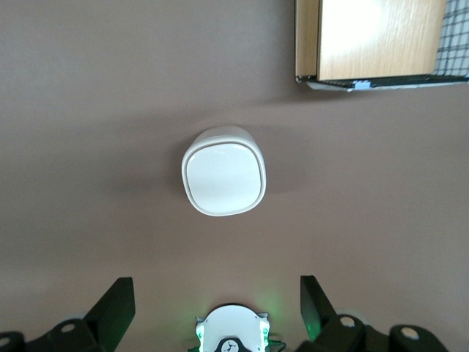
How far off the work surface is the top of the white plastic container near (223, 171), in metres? 0.137
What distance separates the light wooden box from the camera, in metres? 0.367
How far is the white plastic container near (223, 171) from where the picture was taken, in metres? 0.448
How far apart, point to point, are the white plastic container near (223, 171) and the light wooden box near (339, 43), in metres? 0.241
